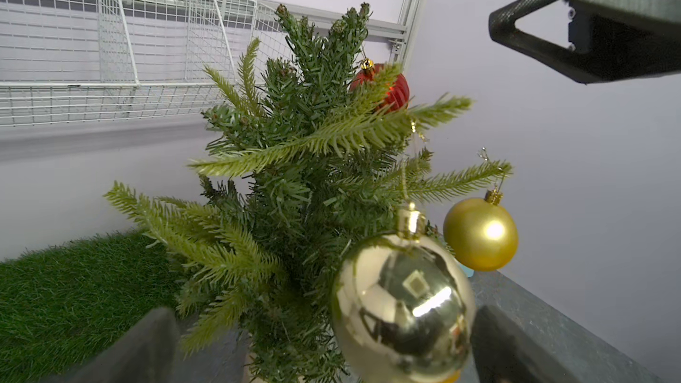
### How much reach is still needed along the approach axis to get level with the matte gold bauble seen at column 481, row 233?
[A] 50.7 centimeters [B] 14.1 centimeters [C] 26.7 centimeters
[B]

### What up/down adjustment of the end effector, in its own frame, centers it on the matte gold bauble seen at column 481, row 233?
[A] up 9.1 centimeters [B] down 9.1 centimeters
[B]

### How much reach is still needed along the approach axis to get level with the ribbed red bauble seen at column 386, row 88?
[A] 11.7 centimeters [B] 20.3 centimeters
[A]

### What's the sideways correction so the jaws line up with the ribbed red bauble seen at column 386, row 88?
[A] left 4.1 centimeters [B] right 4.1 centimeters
[B]

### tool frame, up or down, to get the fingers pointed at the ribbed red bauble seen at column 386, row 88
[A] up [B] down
[A]

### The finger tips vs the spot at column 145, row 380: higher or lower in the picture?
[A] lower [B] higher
[B]

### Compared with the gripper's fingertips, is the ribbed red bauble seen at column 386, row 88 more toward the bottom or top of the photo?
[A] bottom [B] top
[B]

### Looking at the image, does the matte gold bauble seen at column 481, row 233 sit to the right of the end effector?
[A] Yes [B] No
[A]

